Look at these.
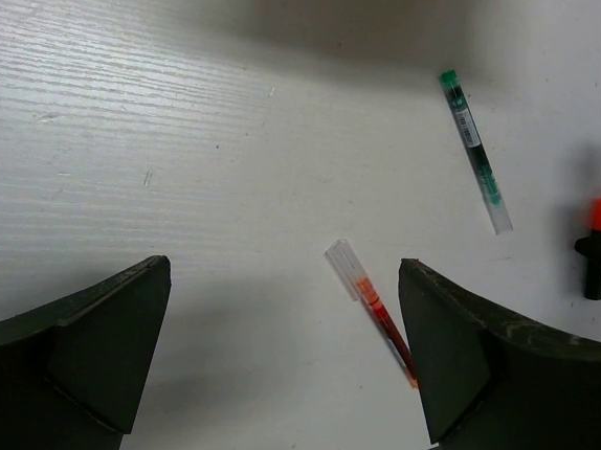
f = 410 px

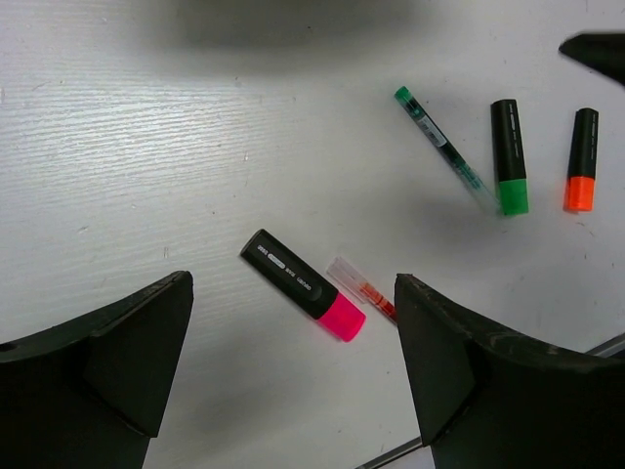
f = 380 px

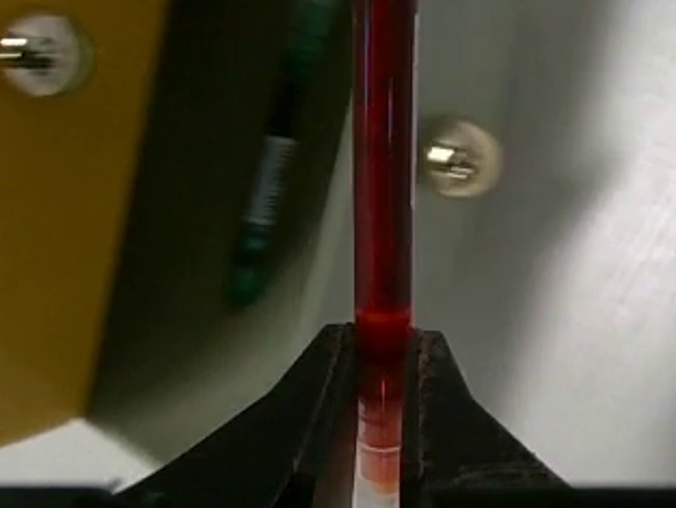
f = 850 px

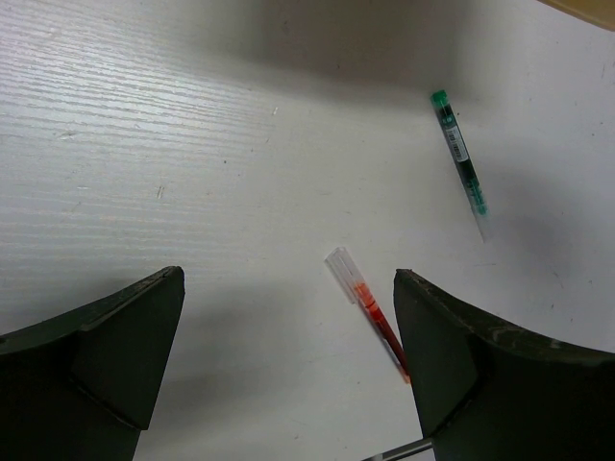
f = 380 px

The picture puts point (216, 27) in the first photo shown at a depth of 20.8 centimetres.
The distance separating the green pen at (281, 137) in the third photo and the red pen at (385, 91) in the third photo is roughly 15.1 centimetres.
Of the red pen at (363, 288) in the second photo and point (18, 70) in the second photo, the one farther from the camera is the red pen at (363, 288) in the second photo.
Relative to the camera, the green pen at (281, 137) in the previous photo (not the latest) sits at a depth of 27.4 centimetres.
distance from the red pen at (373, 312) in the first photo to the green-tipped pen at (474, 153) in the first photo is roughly 14.4 centimetres
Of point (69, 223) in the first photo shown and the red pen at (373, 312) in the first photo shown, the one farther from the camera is the red pen at (373, 312) in the first photo shown.
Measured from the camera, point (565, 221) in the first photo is 39.3 centimetres away.
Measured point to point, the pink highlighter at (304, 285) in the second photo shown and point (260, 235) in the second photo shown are 4.6 centimetres apart.
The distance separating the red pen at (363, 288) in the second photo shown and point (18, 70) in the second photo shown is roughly 25.8 centimetres.
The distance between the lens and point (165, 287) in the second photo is 12.3 centimetres.
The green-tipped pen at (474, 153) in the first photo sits 31.1 centimetres from the camera.
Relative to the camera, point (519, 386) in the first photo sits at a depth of 6.8 centimetres.
